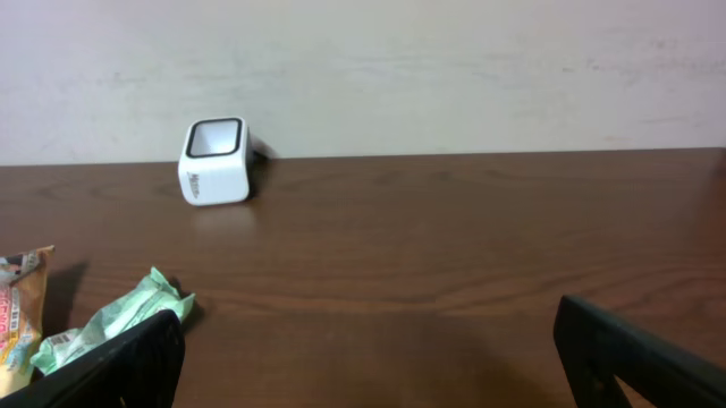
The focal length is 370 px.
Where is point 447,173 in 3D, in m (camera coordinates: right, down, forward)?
(0.126, -0.041, 0.529)

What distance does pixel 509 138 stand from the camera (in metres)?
0.562

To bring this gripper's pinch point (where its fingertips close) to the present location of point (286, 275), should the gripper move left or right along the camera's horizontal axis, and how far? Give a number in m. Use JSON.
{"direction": "left", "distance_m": 0.072}

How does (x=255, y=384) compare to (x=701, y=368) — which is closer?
(x=701, y=368)

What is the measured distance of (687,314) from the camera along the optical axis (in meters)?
0.295

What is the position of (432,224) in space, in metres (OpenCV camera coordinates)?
(0.083, 0.026, 0.422)

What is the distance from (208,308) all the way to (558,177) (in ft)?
1.523

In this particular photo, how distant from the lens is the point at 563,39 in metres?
0.486

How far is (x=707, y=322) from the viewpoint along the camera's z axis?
0.288 metres

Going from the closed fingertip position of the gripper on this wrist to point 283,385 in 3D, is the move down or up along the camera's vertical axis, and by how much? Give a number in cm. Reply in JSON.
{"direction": "down", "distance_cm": 9.6}

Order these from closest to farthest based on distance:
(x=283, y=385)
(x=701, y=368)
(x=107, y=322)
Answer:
(x=701, y=368), (x=283, y=385), (x=107, y=322)

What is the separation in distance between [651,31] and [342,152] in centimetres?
44.9

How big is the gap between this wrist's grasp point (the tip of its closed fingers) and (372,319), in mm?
224

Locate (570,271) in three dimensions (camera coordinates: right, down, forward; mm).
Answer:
(199, 65, 345)

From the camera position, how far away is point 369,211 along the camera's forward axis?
1.495ft

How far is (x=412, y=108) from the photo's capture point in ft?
1.805

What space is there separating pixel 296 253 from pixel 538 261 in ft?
0.802

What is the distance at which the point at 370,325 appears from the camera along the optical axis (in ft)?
0.996

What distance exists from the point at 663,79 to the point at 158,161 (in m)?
0.783

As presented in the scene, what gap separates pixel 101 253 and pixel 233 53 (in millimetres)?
317

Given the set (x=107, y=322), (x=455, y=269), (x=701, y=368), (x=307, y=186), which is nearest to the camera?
(x=701, y=368)

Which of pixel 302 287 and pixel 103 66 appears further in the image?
pixel 103 66

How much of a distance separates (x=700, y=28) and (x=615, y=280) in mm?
383

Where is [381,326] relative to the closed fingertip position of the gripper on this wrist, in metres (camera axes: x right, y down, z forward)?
(0.018, 0.067, 0.207)

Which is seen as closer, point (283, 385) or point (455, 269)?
point (283, 385)

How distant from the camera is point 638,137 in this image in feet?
1.794

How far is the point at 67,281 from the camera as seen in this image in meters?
0.373
